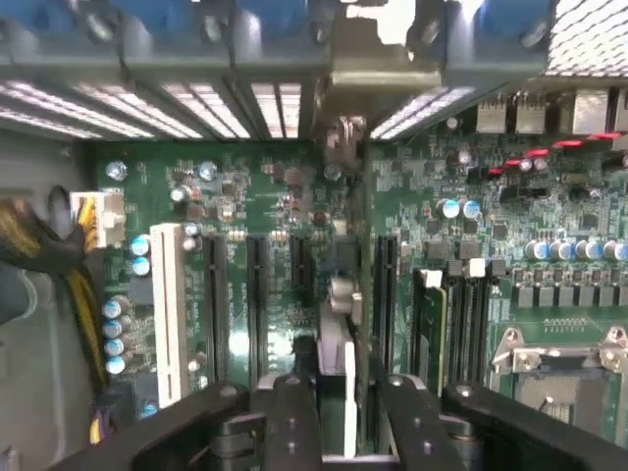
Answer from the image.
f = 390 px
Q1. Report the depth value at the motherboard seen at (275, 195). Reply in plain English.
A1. From the lens, the motherboard seen at (275, 195) is about 0.182 m away.

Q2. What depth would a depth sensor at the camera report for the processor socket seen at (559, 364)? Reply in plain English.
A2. Seen from the camera, the processor socket seen at (559, 364) lies at a depth of 0.196 m.

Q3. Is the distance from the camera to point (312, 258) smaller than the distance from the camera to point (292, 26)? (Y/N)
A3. N

